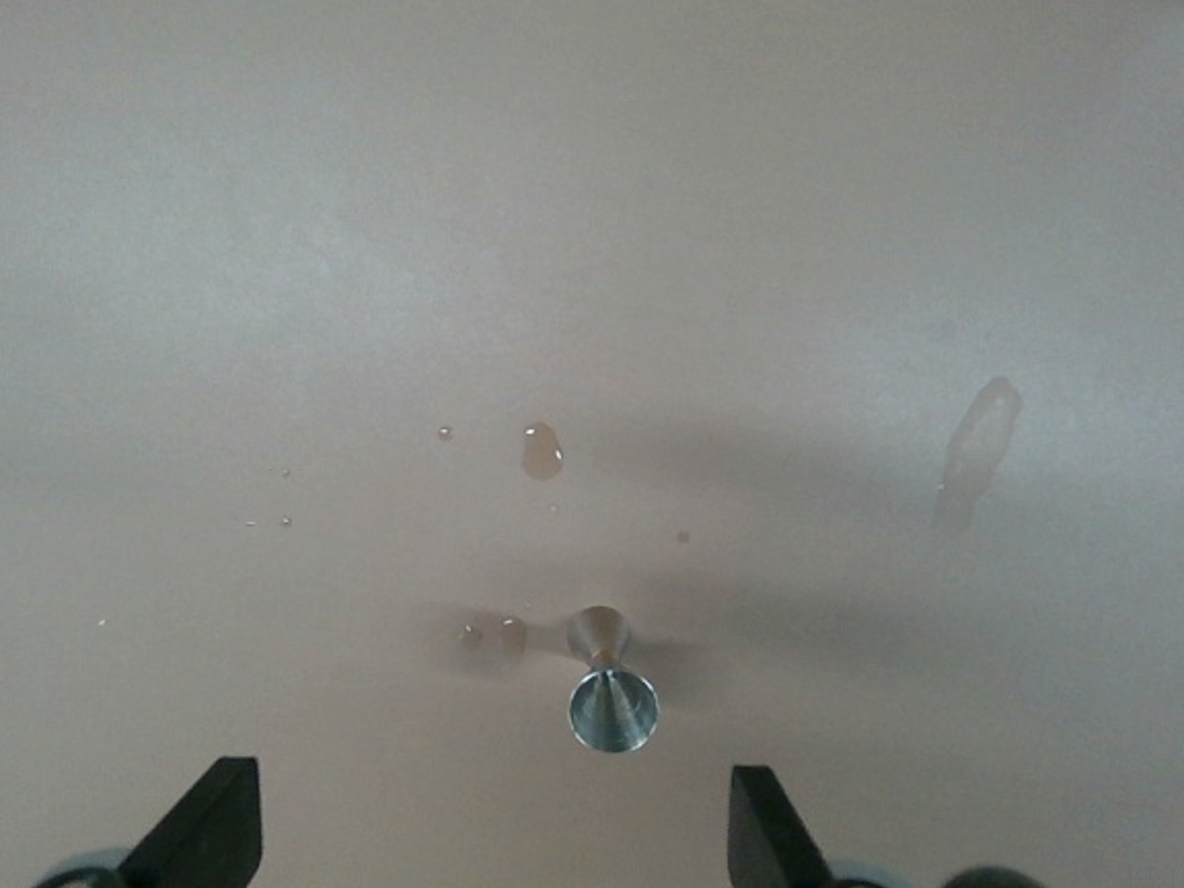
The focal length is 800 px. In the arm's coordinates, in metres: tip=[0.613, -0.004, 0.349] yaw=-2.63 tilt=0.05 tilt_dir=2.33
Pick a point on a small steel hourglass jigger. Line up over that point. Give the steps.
Small steel hourglass jigger: pixel (613, 704)
Going straight down, the gripper lands at: (521, 520)
Error right in the picture ≈ 0.050 m
Error up in the picture ≈ -0.087 m
Picture right, in the arm's axes = (cos(yaw), sin(yaw)) = (cos(-2.63), sin(-2.63)) = (-0.872, -0.490)
Picture up, in the arm's axes = (-sin(yaw), cos(yaw)) = (0.490, -0.872)
Move = error right × picture right + error up × picture up = 0.050 × (-0.872, -0.490) + (-0.087) × (0.490, -0.872) = (-0.086, 0.051) m
New position = tip + move = (0.613, -0.004) + (-0.086, 0.051) = (0.527, 0.047) m
Length of the move = √((-0.086)² + 0.051²) = 0.100 m
Lined up already (within 0.02 m)? 0.100 ≥ 0.02, so no
